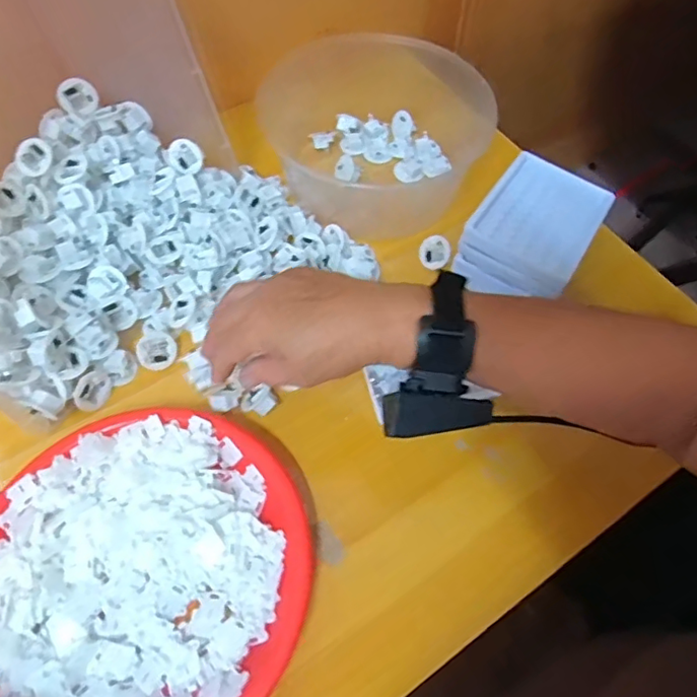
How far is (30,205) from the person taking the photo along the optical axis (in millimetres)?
512

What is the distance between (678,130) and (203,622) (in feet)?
4.286

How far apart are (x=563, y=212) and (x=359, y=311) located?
10.34 inches

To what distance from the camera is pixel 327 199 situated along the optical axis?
0.545 m

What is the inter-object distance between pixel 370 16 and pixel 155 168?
401mm

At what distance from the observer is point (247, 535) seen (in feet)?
1.366

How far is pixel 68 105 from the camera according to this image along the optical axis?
0.529m

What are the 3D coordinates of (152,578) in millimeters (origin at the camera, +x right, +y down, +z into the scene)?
(-132, 155, 408)

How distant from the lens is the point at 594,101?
1.272 meters

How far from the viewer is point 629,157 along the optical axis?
1.306 metres

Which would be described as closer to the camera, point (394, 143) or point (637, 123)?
point (394, 143)

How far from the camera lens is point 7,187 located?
0.501 m

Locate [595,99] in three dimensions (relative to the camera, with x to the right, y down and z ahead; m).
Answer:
(0.574, -0.580, 1.276)

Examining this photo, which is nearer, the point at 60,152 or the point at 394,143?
the point at 60,152

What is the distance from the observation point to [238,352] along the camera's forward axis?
1.266ft

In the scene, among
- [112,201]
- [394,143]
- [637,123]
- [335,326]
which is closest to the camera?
[335,326]

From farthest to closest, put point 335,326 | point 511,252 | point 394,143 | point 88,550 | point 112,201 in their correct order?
1. point 394,143
2. point 112,201
3. point 511,252
4. point 88,550
5. point 335,326

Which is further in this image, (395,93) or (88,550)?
(395,93)

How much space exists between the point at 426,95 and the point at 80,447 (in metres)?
0.560

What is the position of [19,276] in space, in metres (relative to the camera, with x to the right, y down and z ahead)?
(-0.272, -0.061, 0.484)

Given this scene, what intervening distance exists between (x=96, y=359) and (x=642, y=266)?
523 mm

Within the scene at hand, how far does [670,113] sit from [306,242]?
40.44 inches

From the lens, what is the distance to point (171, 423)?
0.447m
